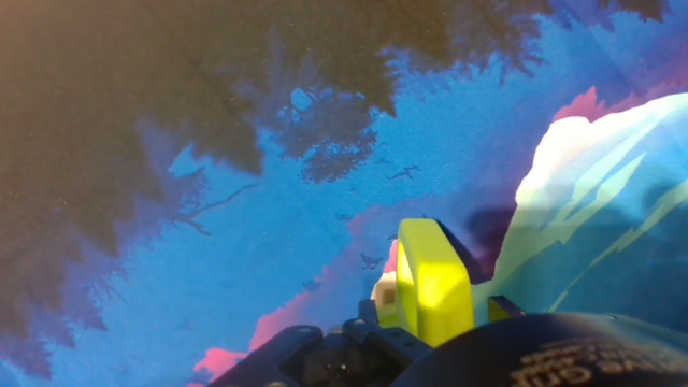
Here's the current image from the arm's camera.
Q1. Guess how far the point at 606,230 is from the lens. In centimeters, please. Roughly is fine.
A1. Roughly 32 centimeters from the viewpoint.

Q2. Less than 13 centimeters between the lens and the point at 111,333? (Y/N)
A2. N

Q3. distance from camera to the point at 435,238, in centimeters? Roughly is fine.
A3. 23 centimeters, roughly.

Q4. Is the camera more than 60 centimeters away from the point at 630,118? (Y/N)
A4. N

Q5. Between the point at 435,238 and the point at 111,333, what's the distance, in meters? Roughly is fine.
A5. Straight line: 0.23 meters.

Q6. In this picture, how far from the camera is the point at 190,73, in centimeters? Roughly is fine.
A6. It's 32 centimeters away.

